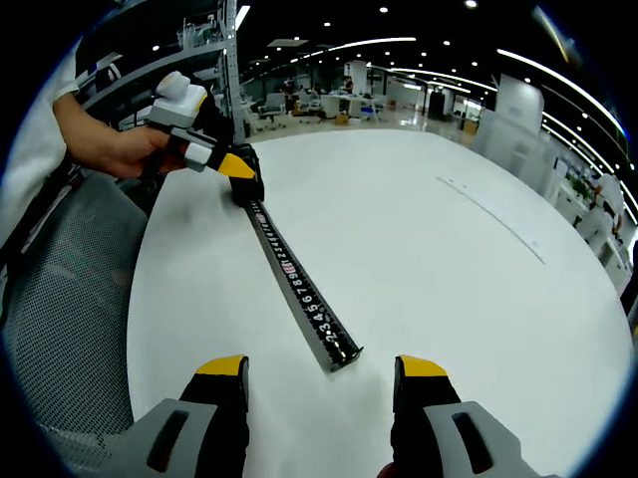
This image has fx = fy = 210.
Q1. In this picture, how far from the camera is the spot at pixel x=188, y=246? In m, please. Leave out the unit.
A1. 0.230

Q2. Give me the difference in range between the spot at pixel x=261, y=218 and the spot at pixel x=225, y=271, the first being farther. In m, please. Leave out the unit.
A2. 0.051

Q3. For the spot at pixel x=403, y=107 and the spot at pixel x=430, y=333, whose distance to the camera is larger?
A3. spot at pixel x=403, y=107

